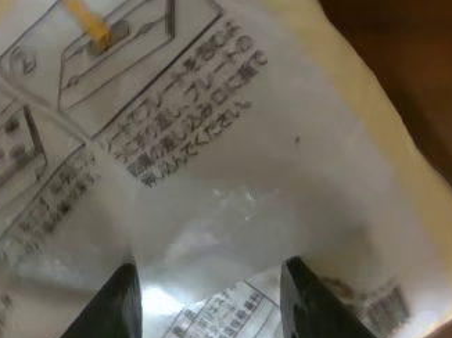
An arrow drawn on the photo from the small barcode @ <388, 304> to the crinkled packet @ <172, 97> points which way horizontally, left or right?
Left

After rotating the photo 90 degrees counterclockwise, is the small barcode @ <388, 304> lower or higher than the crinkled packet @ <172, 97>?
Higher

